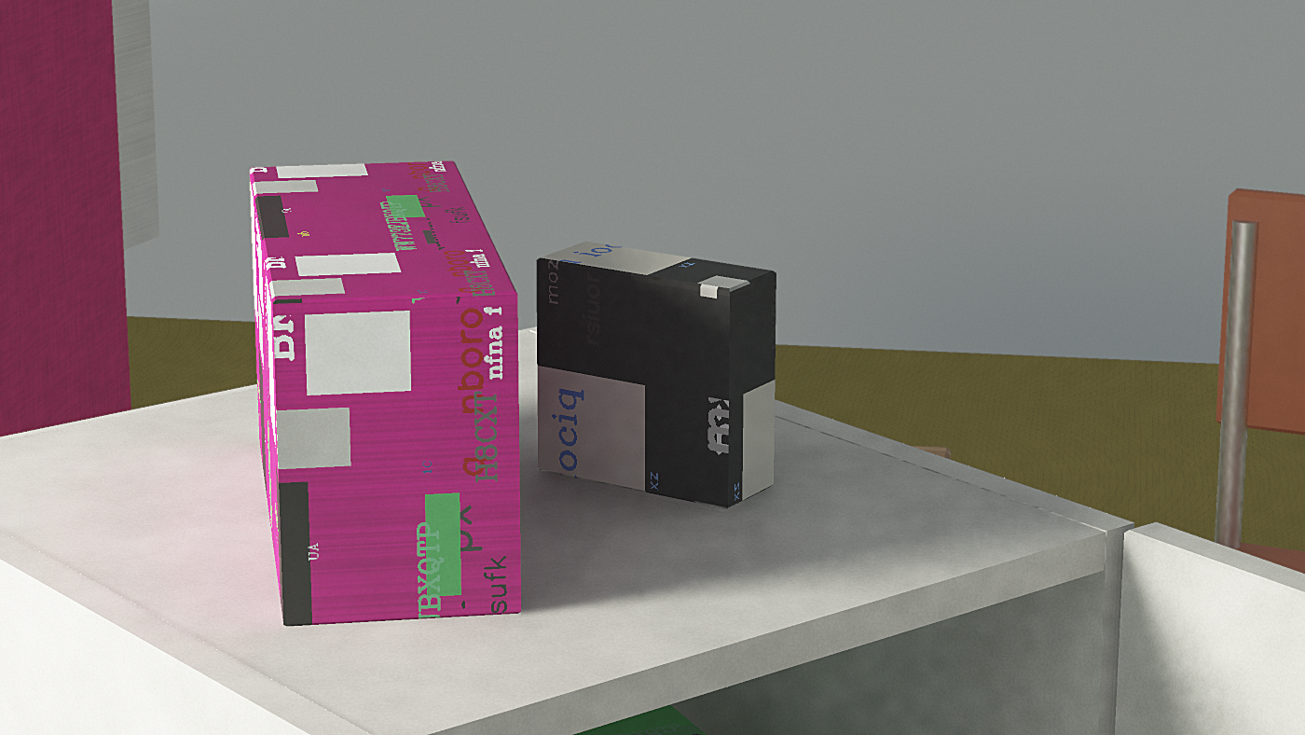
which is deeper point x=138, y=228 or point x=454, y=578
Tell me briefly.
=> Point x=138, y=228, by depth.
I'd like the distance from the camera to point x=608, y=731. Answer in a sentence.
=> The camera is 103.2 cm from point x=608, y=731.
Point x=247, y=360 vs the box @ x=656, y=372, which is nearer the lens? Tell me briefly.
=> the box @ x=656, y=372
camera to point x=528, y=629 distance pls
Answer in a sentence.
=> I'd say 84.6 cm.
